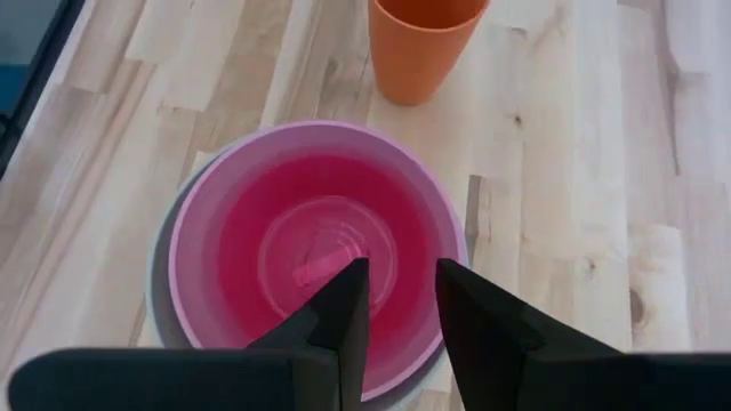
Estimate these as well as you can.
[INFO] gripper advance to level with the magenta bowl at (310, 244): 13.3 centimeters
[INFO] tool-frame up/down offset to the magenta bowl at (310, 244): Down: 5.7 centimeters
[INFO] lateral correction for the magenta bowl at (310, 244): Left
